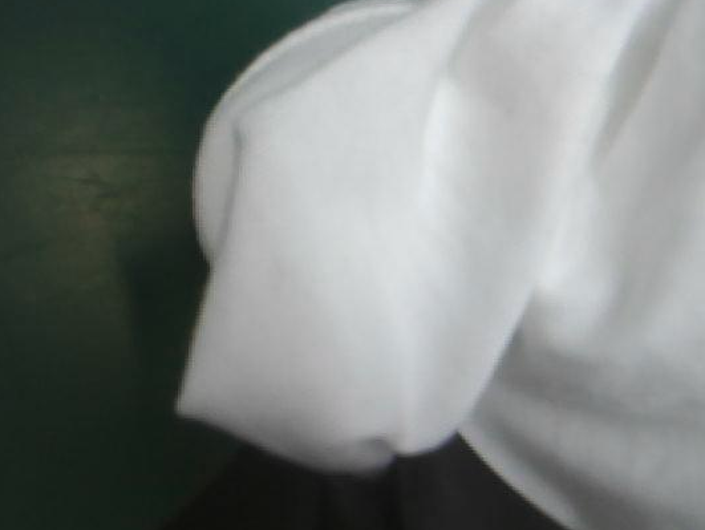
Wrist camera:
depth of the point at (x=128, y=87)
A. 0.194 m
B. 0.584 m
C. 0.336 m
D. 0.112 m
D. 0.112 m
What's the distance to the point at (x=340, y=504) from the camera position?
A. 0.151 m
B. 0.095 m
B. 0.095 m
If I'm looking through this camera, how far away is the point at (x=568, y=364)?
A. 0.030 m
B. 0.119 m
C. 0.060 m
B. 0.119 m
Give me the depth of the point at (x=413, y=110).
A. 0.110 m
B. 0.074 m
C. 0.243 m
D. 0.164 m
A. 0.110 m
